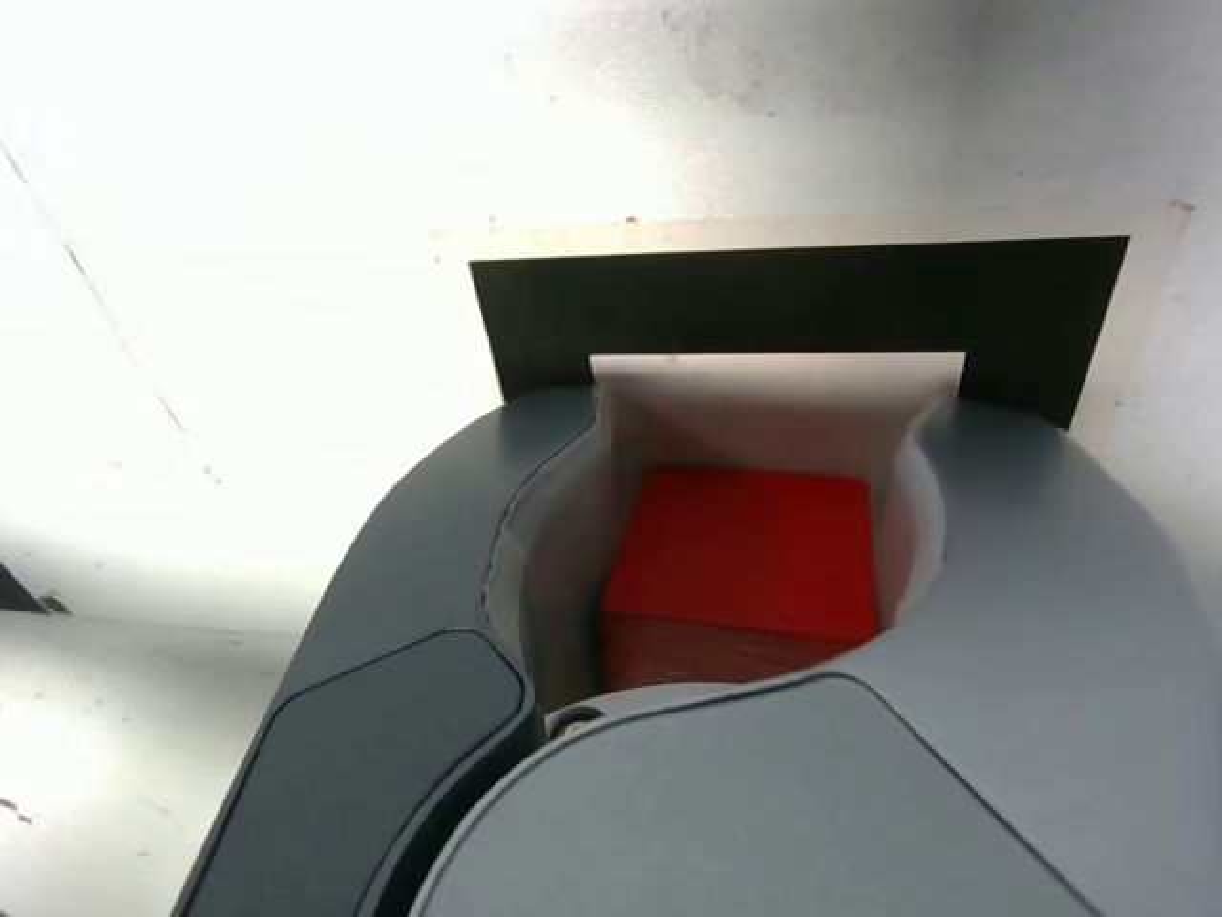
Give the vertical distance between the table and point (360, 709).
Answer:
Its height is 7.7 cm.
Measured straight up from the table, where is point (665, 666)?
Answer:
Its height is 3.9 cm.
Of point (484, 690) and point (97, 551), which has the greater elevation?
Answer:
Point (484, 690) is higher.
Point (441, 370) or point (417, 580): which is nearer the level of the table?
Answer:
It's point (441, 370).
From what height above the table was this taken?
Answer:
The camera is at 11.0 cm.
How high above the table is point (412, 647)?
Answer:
It's 6.9 cm up.
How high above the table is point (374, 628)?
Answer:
Its height is 6.7 cm.
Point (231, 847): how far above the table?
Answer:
Its height is 9.0 cm.
